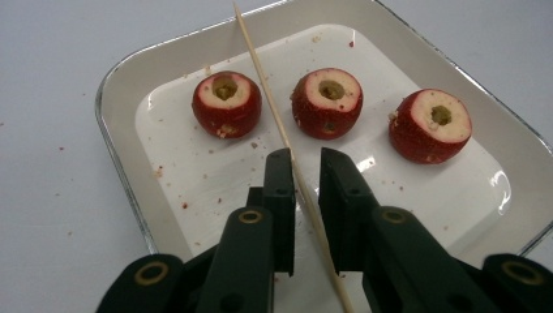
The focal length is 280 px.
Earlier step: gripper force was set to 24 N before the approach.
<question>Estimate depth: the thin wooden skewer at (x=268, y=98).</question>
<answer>137 millimetres</answer>
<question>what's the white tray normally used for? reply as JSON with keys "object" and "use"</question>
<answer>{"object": "white tray", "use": "holding or carrying items"}</answer>
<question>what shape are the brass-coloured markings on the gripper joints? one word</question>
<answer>circular</answer>
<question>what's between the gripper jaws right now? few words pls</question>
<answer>a thin wooden stick</answer>
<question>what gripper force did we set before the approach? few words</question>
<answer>24 N</answer>
